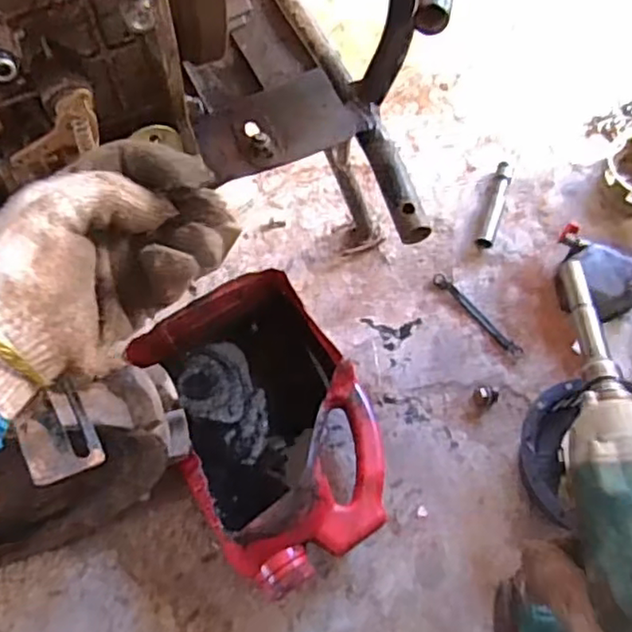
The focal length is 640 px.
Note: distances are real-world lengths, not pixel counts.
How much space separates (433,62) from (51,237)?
2.599 feet

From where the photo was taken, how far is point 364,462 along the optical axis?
2.092ft

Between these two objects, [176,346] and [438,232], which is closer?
[176,346]

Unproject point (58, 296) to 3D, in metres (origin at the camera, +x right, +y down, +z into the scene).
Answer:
(-0.113, -0.009, 0.282)

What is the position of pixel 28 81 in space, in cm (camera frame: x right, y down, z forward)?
(-14.4, -11.7, 32.0)

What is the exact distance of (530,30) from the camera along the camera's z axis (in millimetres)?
984

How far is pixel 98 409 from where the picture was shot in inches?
17.89

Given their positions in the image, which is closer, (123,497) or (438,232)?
(123,497)

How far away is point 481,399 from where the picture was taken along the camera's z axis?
71.8 cm

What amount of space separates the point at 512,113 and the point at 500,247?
22.5 centimetres

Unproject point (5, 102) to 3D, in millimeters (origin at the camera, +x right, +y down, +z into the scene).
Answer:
(-153, -106, 317)

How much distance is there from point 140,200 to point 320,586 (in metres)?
0.49

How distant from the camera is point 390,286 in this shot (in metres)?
0.80

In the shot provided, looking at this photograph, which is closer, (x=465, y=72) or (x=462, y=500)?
(x=462, y=500)

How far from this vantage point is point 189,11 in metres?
0.33

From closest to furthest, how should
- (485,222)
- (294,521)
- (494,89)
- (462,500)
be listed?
1. (294,521)
2. (462,500)
3. (485,222)
4. (494,89)

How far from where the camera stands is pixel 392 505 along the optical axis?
0.68m

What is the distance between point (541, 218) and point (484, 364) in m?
0.22

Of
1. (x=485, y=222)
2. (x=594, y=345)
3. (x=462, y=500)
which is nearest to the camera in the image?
(x=594, y=345)

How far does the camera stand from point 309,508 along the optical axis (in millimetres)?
595

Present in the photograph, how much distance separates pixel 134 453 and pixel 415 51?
701 millimetres

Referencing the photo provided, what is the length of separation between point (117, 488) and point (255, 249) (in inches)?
13.18

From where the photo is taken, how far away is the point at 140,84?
0.35 meters
